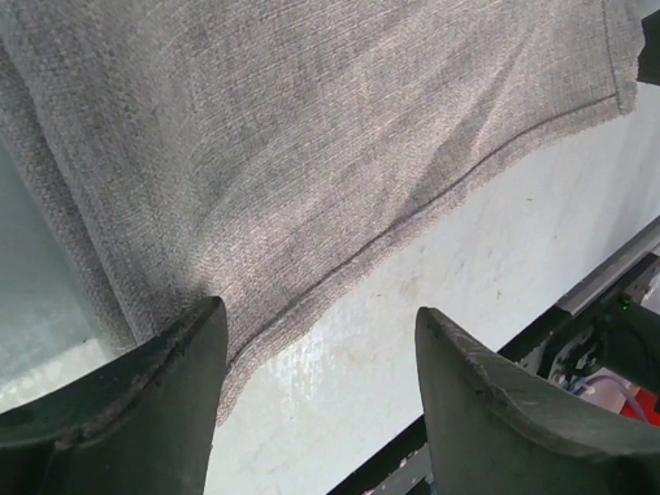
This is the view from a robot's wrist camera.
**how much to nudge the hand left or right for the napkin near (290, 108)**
left: 0.7cm

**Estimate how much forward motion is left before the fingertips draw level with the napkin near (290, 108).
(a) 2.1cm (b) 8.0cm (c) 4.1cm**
c

